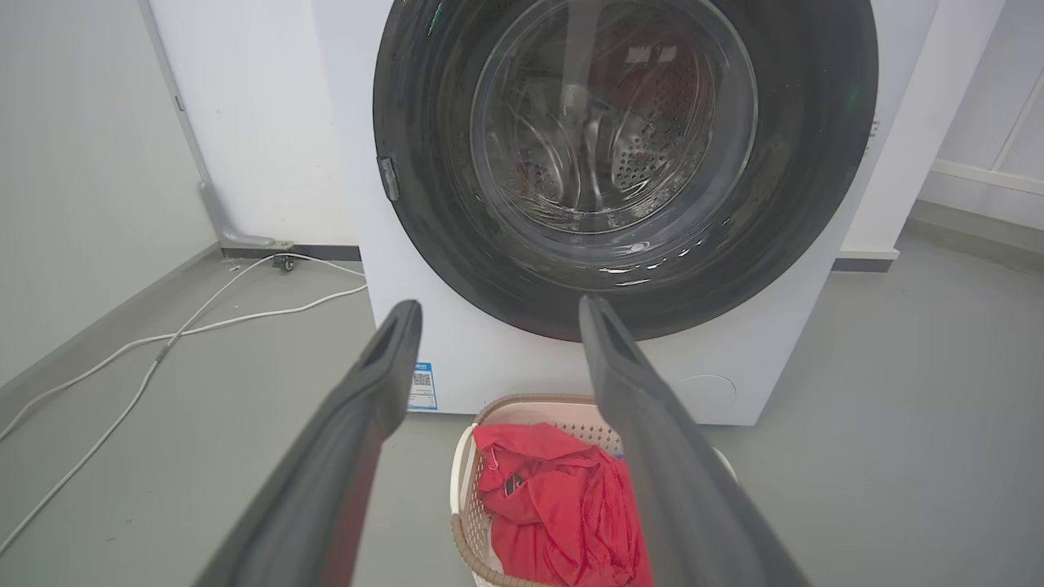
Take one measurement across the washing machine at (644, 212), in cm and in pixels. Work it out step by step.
Physical size ≈ 59.7 cm
Opposite edges: (353, 212), (854, 212)
Size in pixels = 854 - 353 = 501 px
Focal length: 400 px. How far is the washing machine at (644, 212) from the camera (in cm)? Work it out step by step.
Depth = focal length × physical size / size in pixels = 400 × 59.7 / 501 = 47.7 cm
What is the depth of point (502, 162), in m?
0.478
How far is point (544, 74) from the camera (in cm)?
43.0
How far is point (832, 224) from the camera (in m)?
0.463
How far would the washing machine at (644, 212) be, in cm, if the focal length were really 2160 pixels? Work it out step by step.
Depth = focal length × physical size / size in pixels = 2160 × 59.7 / 501 = 257.4 cm
